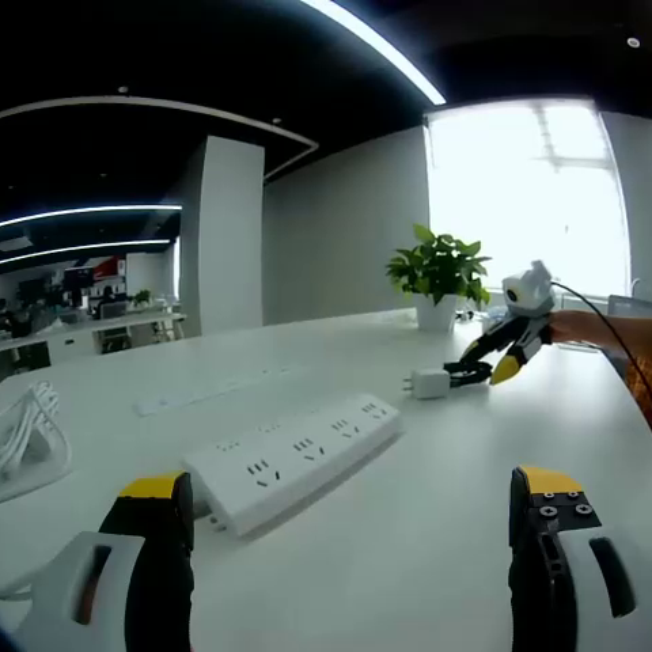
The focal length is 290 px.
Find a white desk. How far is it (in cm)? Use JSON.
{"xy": [440, 516], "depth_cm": 16.4}
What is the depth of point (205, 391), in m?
0.409
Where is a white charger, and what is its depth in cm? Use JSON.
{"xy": [432, 386], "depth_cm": 37.4}
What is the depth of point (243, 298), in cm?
291.5
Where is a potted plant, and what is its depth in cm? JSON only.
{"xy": [440, 270], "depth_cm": 88.1}
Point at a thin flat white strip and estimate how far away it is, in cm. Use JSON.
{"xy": [203, 394], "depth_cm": 40.0}
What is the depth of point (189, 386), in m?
0.430
